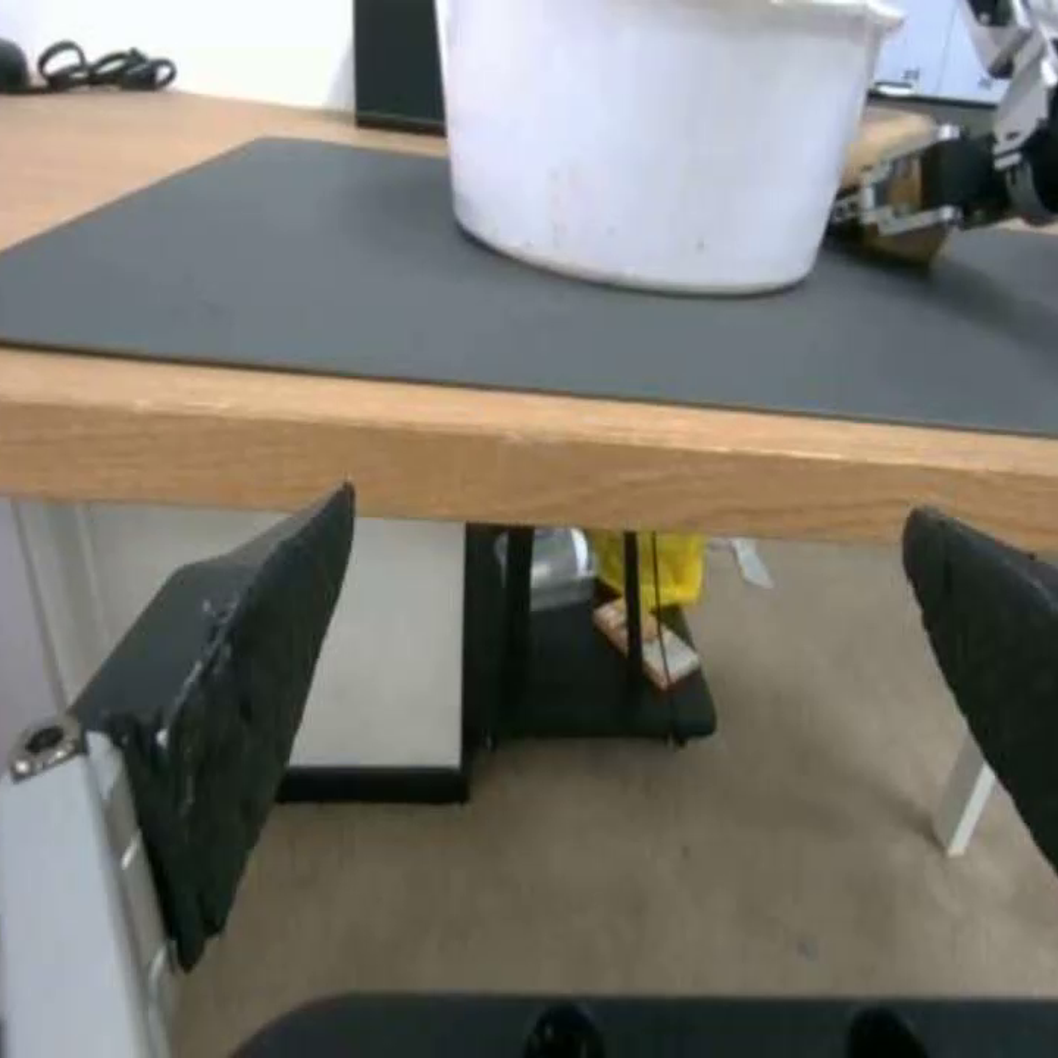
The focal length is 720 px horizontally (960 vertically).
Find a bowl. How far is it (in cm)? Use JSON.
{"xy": [660, 134], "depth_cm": 28.7}
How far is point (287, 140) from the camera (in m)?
0.543
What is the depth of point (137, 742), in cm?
7.6
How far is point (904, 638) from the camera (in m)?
1.607
